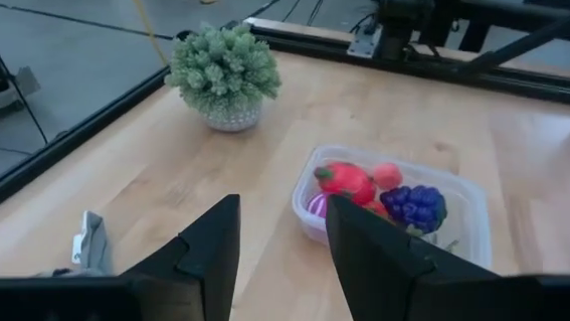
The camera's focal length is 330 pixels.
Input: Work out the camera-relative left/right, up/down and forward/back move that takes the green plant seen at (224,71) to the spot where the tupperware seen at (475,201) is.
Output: 250 millimetres to the right, then 149 millimetres down, then 97 millimetres back
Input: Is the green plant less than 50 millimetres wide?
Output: no
